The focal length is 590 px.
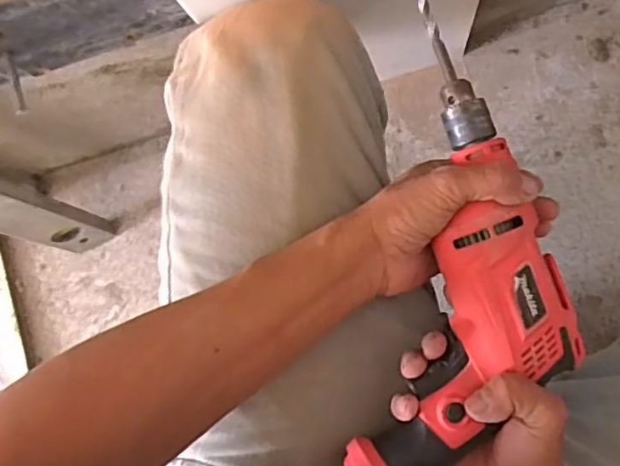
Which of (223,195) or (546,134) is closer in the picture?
(223,195)

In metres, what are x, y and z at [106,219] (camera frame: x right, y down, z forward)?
(-0.232, -0.019, 0.740)

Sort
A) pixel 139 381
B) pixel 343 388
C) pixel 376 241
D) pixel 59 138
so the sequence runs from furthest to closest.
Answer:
1. pixel 59 138
2. pixel 343 388
3. pixel 376 241
4. pixel 139 381

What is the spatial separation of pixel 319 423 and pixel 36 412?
168 millimetres

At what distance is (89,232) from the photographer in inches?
28.37

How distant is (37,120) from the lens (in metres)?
0.594

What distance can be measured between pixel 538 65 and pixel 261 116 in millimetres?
443

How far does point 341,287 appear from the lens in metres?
0.369

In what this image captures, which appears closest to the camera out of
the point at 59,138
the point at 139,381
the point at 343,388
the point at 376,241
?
the point at 139,381

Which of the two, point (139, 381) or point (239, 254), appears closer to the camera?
point (139, 381)

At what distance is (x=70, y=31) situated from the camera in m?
0.436

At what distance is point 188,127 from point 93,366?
0.167 meters

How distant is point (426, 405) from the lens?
1.246 feet

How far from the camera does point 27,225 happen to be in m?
0.641

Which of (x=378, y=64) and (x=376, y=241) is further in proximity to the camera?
(x=378, y=64)

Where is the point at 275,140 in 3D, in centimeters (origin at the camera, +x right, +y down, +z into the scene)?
(-2.0, -6.2, 39.2)

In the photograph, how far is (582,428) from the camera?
43.4cm

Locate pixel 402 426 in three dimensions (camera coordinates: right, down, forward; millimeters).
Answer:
(62, 124, 390)

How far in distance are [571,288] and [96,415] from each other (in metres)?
0.533

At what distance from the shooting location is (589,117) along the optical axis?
2.183 feet

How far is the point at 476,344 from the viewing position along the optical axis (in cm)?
37.8

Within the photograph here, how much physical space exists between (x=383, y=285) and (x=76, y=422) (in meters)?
0.181

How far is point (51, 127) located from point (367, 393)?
1.371 ft
